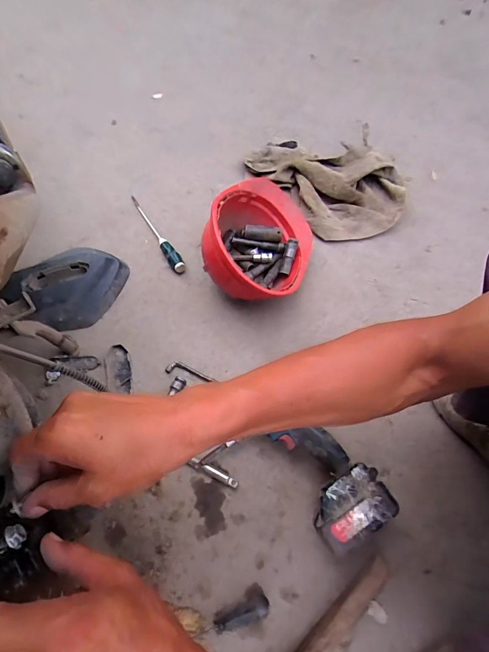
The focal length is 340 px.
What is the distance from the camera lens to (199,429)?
264 millimetres

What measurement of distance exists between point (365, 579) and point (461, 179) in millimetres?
979

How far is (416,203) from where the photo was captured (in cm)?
87.0

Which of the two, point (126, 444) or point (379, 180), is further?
point (379, 180)

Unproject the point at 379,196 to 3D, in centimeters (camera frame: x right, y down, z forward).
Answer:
(34.8, -33.4, 88.7)

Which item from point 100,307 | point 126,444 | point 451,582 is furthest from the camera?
point 100,307

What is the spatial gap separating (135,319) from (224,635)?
53.2 cm

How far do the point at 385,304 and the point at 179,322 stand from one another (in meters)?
0.441

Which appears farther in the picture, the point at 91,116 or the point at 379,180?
the point at 91,116

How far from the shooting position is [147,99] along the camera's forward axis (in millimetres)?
1167

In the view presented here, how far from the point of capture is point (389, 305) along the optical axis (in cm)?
74.1

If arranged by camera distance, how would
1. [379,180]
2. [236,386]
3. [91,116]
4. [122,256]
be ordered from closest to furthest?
[236,386]
[122,256]
[379,180]
[91,116]

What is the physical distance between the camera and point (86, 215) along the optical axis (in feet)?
2.879

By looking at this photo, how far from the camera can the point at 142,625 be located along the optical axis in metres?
0.224

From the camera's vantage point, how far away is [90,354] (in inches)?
26.22

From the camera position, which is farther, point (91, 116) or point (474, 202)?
point (91, 116)

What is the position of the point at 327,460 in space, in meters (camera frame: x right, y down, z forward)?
(0.125, 0.202, 0.519)

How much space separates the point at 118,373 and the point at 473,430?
0.623 meters

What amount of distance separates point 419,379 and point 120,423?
26.5 cm

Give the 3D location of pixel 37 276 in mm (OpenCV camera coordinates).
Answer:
(-428, -102, 715)

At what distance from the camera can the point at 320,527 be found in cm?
47.6

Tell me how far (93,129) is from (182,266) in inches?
25.24

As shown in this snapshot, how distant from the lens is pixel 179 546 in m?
0.524
